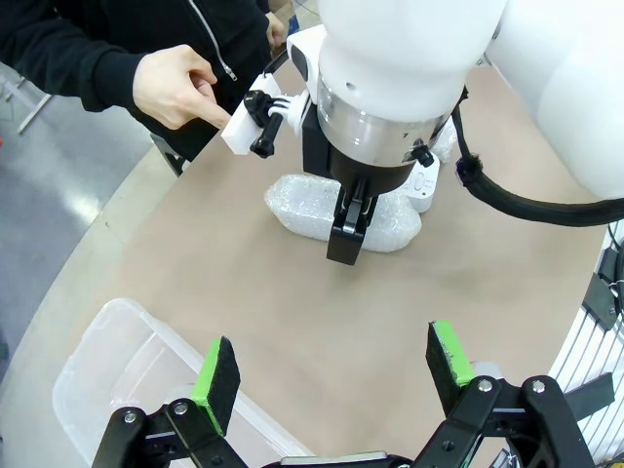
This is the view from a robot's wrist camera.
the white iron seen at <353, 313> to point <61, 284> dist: white iron not visible
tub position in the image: <98, 381>
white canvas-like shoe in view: false
